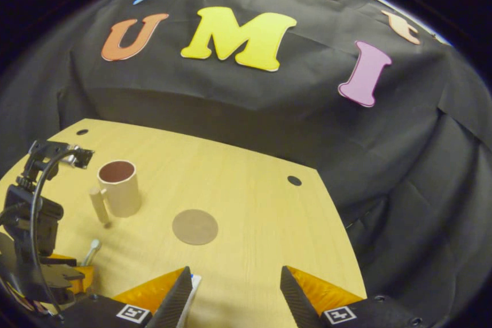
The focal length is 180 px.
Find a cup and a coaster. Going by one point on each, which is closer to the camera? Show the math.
Cup: pixel (115, 194), depth: about 26.9 cm
Coaster: pixel (194, 223), depth: about 36.1 cm
Depths: 26.9 < 36.1
Closer: cup
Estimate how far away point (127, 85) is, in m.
0.51
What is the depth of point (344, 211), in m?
0.82
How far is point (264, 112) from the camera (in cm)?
57.7
